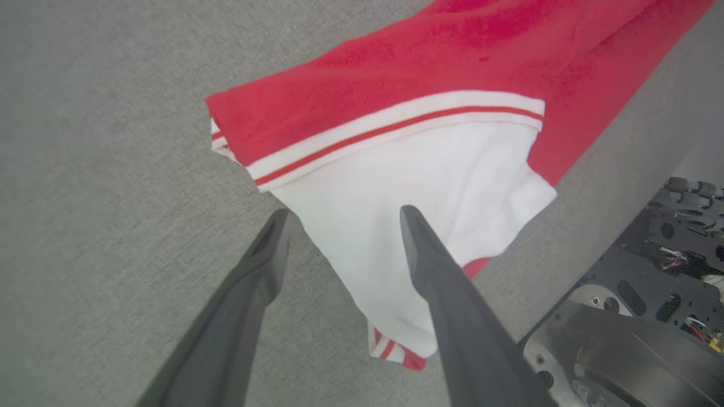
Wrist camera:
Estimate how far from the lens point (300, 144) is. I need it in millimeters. about 145 mm
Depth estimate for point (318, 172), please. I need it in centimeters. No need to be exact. about 14 cm
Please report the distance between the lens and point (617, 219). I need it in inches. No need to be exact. about 8 in
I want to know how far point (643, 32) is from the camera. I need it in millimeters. about 187 mm
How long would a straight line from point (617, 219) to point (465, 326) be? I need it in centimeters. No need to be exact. about 21 cm
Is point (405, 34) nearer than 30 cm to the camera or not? yes
